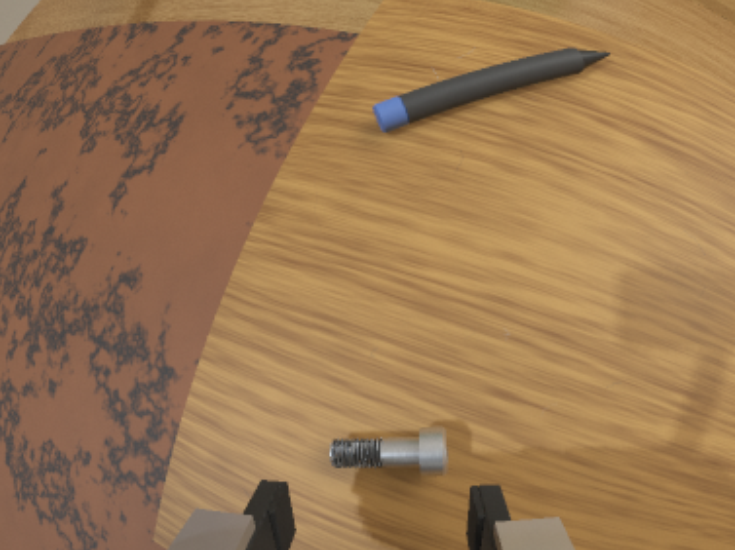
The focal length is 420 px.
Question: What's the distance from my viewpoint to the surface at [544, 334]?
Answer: approx. 15 cm

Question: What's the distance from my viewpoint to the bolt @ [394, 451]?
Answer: approx. 14 cm

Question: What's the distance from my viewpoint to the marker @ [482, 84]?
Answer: approx. 18 cm

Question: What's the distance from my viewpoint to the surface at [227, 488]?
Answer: approx. 16 cm

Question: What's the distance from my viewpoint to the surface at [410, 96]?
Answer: approx. 18 cm

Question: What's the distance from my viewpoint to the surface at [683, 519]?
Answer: approx. 12 cm

